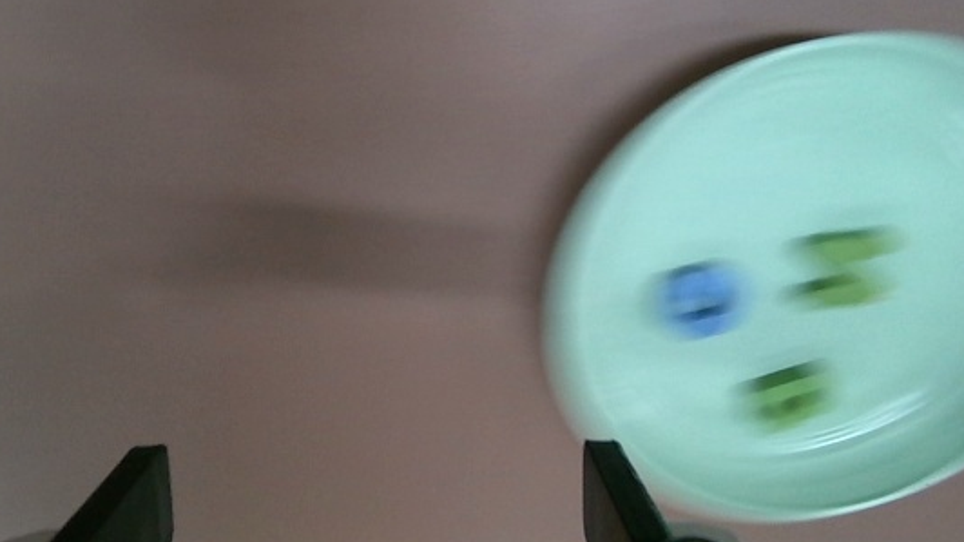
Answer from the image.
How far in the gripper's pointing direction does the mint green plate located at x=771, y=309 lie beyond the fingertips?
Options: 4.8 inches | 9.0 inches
4.8 inches
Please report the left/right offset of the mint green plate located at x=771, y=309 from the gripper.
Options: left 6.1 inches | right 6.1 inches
right 6.1 inches
